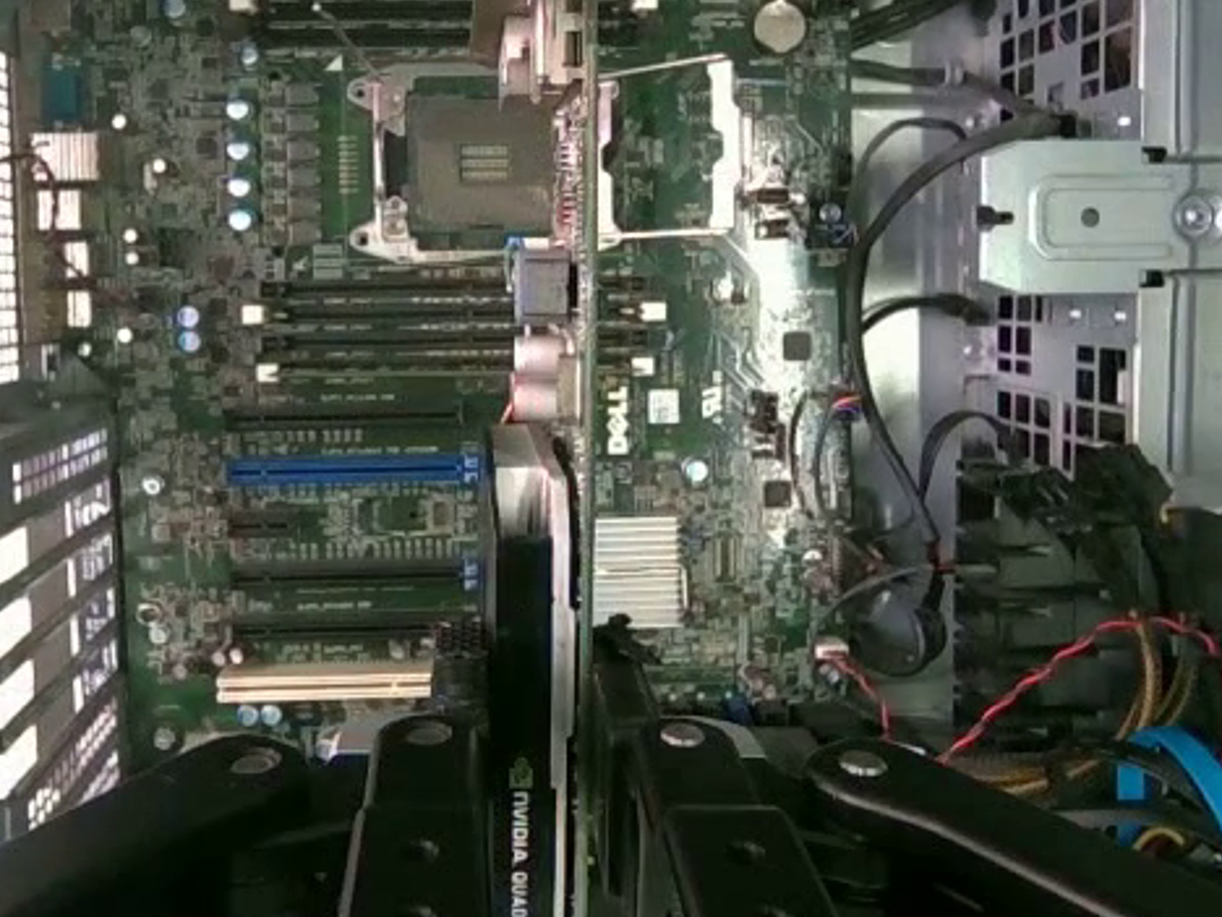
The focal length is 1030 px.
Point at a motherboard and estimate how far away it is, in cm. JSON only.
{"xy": [322, 205], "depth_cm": 39.1}
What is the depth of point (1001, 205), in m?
0.321
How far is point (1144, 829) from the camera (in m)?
0.309
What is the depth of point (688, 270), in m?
0.399
